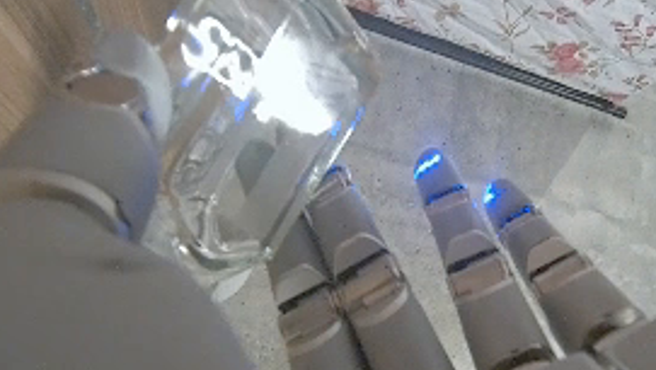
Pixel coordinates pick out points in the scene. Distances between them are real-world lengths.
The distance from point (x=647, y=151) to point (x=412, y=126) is 0.535m.
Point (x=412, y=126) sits 1.021m from the camera.
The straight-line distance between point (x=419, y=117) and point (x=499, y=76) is 0.190m.
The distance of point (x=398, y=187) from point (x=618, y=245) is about 0.485m.
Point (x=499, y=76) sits 1.066m from the camera.
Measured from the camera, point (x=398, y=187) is 0.997m away.
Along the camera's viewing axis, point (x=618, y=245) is 1.040m out.
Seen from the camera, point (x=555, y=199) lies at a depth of 1.038m.
